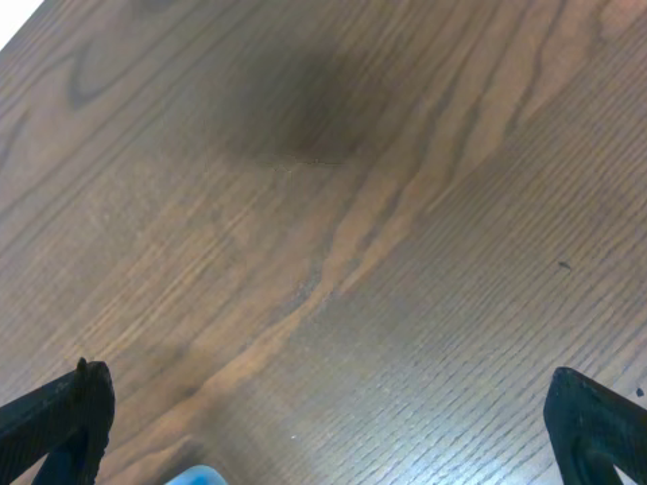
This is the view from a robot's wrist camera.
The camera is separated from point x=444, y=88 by 10.8 in.
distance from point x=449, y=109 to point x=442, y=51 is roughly 1.5 in
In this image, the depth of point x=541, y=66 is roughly 10.3 in.
